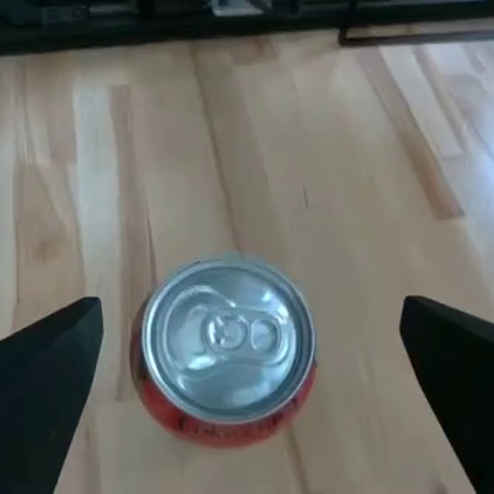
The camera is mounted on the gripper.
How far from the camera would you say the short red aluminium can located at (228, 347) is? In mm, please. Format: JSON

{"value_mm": 137}

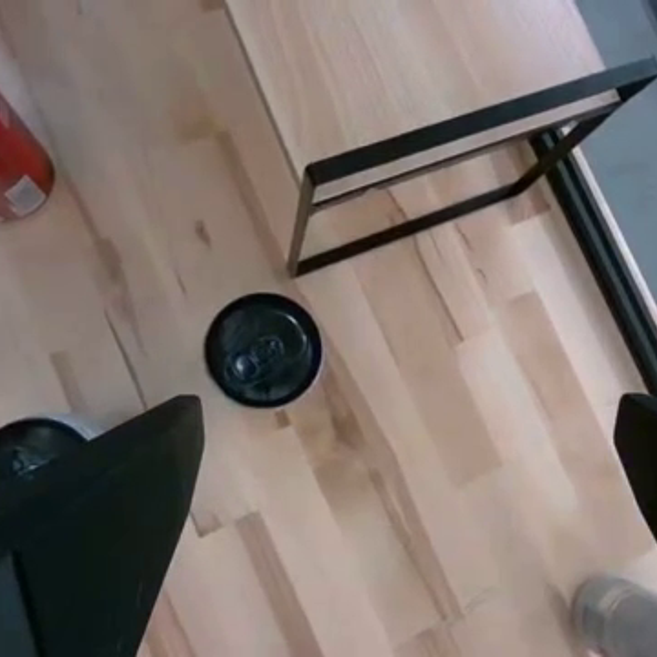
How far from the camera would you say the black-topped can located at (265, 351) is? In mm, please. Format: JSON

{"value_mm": 278}

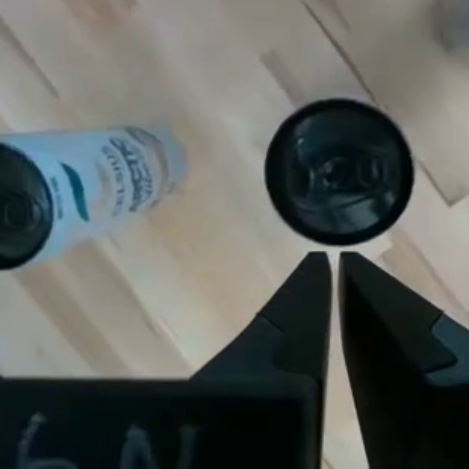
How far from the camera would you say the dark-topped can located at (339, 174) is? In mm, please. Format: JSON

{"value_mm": 180}

